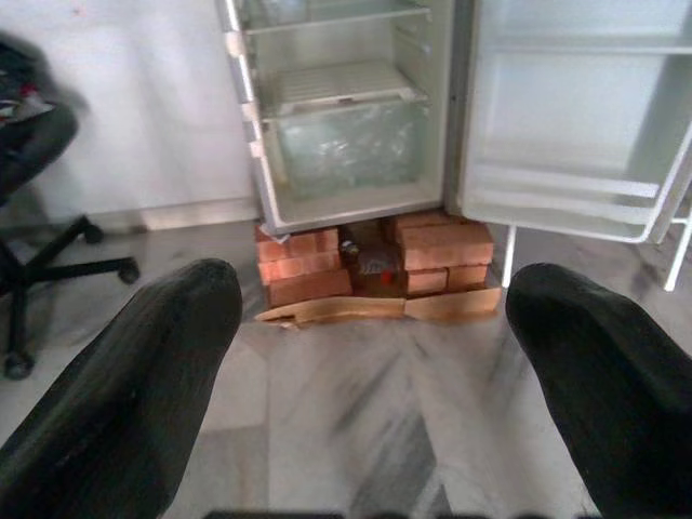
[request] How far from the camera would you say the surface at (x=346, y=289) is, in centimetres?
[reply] approximately 111.2 cm
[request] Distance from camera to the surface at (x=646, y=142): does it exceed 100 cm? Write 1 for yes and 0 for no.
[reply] 0
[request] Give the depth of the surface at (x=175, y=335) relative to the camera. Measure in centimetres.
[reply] approximately 7.0 cm
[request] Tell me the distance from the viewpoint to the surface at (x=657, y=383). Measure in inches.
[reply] approximately 2.4 in
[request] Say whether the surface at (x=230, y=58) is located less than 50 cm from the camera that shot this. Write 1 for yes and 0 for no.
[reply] 0
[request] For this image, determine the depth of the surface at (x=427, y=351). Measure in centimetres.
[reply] approximately 101.9 cm
